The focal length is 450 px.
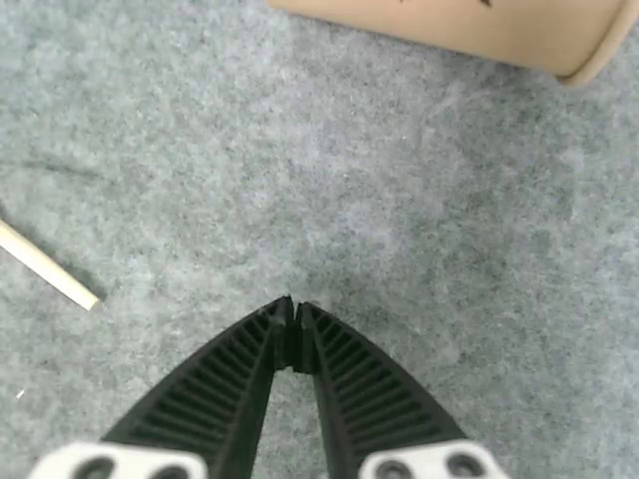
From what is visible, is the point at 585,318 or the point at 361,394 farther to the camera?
the point at 585,318

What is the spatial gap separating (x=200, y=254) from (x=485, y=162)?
91mm

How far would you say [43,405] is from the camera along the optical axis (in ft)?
0.431

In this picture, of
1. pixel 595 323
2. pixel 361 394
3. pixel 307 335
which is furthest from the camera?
pixel 595 323

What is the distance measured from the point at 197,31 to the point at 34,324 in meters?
0.102

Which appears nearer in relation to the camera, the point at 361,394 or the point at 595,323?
the point at 361,394

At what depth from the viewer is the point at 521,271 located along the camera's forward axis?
134mm

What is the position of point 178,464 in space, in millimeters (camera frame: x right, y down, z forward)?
(-23, 34, 69)

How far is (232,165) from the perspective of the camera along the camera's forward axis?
138mm

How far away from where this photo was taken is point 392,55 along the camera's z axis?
0.142 metres

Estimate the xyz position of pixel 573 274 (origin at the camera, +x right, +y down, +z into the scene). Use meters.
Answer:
(0.073, 0.010, 0.134)

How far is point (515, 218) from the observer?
0.136m

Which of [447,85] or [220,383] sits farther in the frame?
[447,85]

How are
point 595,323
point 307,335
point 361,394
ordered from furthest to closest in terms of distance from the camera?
point 595,323 → point 307,335 → point 361,394

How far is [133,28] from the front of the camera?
0.467ft

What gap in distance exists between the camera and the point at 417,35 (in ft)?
0.381

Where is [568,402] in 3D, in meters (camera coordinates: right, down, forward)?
(0.069, 0.047, 0.131)

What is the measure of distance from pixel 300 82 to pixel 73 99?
0.071m

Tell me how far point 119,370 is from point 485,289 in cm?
11.0

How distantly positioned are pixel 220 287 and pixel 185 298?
0.035 ft

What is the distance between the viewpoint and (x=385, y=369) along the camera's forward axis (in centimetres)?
9.7

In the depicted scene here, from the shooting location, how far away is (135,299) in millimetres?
134
